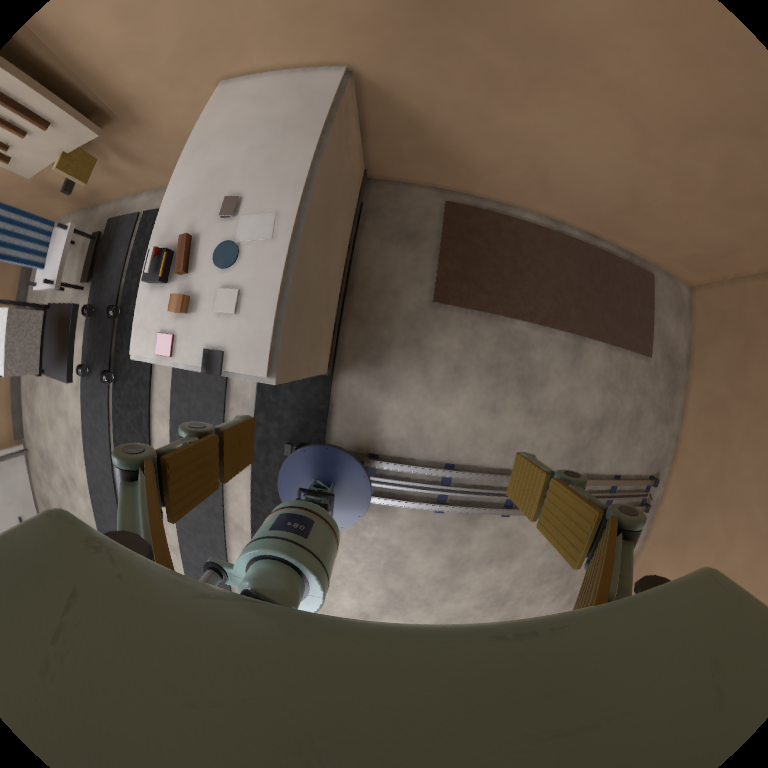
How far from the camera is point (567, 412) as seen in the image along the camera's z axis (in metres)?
1.687

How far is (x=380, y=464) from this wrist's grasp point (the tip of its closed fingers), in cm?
153.8

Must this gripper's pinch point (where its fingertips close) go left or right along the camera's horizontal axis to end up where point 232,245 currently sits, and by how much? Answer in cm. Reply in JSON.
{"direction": "left", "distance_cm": 44.4}

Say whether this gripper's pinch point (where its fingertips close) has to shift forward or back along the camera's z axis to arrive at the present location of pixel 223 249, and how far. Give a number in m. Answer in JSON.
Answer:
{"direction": "forward", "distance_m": 0.568}

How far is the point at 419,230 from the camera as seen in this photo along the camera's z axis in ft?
5.291

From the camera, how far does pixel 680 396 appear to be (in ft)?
5.481

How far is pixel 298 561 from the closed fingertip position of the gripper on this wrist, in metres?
0.716

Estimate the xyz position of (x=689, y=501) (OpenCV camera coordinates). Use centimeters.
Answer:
(238.6, 91.8, 141.0)

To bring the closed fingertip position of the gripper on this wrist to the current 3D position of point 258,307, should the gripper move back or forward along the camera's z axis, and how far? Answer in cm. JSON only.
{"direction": "forward", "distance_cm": 58.8}

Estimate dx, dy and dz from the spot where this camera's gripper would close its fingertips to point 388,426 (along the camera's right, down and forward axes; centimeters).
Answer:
(2.5, 18.7, 150.7)

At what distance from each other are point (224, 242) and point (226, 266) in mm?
81

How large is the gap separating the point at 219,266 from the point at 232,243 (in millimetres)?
78

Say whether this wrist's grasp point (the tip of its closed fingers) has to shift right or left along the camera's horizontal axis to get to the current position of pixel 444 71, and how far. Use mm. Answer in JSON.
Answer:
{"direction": "right", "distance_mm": 221}

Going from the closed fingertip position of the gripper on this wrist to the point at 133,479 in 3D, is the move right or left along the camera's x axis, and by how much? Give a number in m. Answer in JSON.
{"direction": "left", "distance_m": 0.099}

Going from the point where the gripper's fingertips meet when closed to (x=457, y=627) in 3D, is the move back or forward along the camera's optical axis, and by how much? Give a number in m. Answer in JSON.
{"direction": "back", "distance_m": 0.168}

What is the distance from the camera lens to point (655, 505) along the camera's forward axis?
5.722ft

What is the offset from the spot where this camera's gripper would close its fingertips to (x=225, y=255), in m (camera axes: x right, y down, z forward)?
(-0.465, -0.427, 0.569)

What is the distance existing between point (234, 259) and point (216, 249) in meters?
0.080

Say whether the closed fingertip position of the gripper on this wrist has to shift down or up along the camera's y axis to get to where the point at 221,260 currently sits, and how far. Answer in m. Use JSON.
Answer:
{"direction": "up", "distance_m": 0.413}

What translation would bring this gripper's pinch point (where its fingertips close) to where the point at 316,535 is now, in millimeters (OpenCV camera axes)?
(-214, 430, 682)
